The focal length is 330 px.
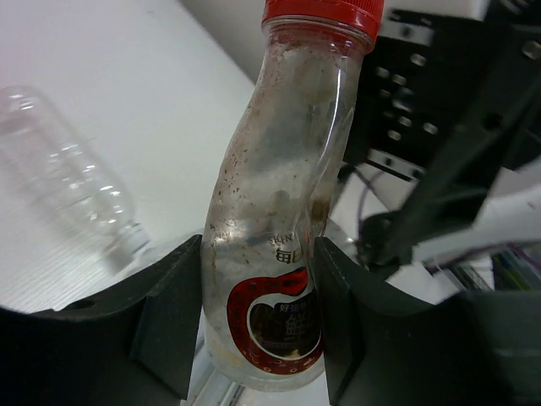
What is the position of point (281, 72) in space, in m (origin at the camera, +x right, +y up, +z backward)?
(0.003, 0.051, -0.123)

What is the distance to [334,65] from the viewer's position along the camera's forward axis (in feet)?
0.404

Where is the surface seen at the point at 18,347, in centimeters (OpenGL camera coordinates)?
(-3.5, -1.9, -4.5)

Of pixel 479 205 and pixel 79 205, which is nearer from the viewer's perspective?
pixel 479 205

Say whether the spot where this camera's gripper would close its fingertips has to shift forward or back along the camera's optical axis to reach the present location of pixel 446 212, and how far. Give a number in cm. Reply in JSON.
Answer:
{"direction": "forward", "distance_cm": 2.9}

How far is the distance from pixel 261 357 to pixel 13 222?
0.330 metres

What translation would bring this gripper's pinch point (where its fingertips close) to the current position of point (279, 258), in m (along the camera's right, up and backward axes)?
(0.008, -0.002, 0.029)

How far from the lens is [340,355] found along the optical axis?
9.3 cm

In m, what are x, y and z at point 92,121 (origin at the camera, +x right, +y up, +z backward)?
(-0.240, 0.115, -0.436)

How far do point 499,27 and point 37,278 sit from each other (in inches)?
16.04

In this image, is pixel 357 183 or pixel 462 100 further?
pixel 357 183

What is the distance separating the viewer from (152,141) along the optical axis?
48.2 centimetres

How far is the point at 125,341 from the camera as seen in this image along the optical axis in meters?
0.069

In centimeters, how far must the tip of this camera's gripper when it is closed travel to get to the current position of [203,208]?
34.7

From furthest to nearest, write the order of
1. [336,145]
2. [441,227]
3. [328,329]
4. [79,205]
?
[79,205], [441,227], [336,145], [328,329]

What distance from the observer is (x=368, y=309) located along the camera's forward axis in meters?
0.067

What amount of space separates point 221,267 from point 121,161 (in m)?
0.368

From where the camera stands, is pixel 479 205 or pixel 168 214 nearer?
pixel 479 205

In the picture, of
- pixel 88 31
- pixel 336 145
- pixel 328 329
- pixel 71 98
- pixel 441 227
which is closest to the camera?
pixel 328 329

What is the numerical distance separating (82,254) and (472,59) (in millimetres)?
382

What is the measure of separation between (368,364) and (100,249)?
0.366 m

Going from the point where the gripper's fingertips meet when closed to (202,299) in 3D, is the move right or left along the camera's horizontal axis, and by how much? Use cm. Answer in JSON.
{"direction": "left", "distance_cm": 2.4}

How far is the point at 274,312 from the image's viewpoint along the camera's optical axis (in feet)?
0.388

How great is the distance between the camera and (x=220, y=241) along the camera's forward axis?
0.413 feet

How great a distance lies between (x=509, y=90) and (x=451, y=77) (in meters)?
0.046

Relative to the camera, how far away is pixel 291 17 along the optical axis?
4.49 inches

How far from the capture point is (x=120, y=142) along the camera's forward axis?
0.447 metres
